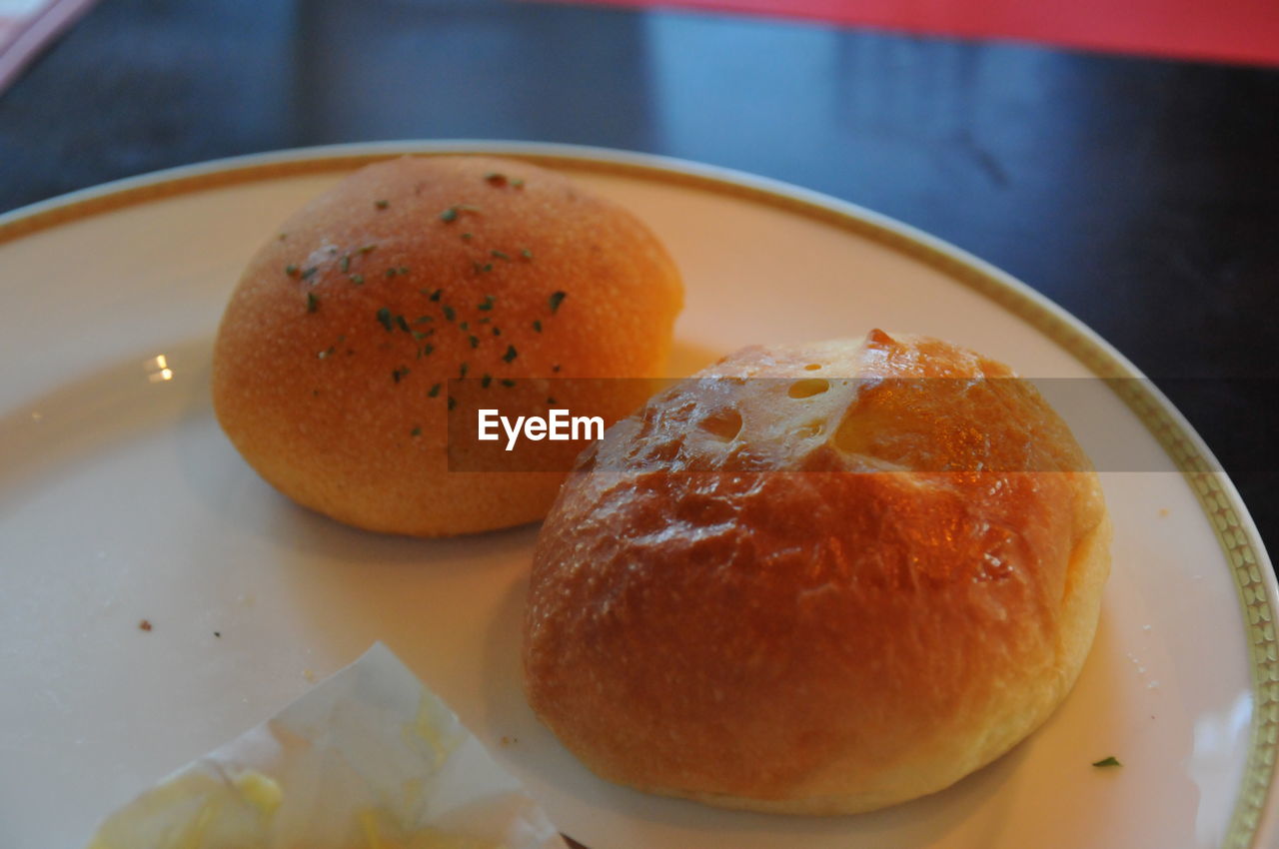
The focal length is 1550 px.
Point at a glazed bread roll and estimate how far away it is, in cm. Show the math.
Position in the image: (820, 580)
Opposite edges: (529, 667), (1096, 493)
Size in the image = sqrt((1096 - 529)^2 + (667 - 493)^2) = 593 px
True size: about 7.5 cm
Distance = focal length * true size / size in the image = 1550 * 7.5 / 593 = 19.6 cm
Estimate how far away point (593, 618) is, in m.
0.20
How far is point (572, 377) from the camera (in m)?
0.23
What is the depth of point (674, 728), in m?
0.19
